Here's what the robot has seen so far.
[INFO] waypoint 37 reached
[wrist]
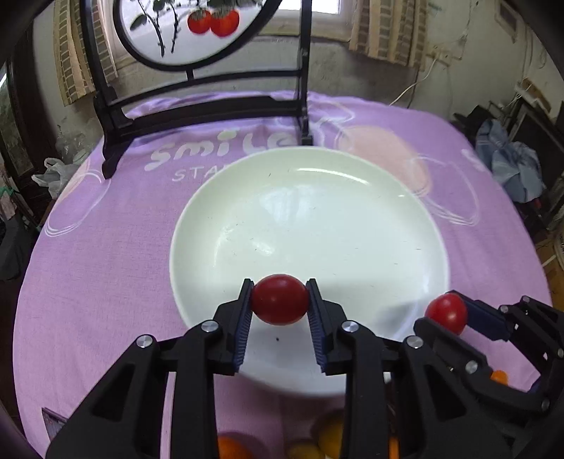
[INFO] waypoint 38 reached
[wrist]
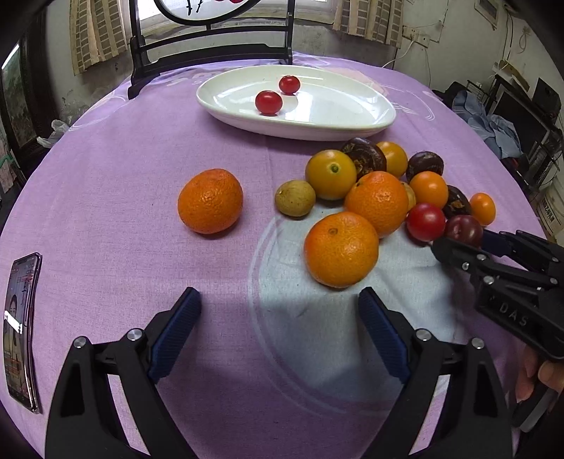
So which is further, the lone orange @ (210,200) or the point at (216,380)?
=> the lone orange @ (210,200)
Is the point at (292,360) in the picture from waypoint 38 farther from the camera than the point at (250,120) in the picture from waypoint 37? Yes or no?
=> no
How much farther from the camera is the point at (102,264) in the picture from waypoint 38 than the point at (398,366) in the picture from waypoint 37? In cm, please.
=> 6.0 cm
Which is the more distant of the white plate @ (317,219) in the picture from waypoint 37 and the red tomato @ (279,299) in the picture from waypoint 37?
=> the white plate
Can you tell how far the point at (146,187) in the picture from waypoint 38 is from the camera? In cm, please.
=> 16.3 cm
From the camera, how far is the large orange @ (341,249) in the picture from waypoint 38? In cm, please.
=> 10.2 cm
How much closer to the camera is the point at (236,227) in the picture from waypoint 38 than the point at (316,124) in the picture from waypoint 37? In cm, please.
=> 19.8 cm
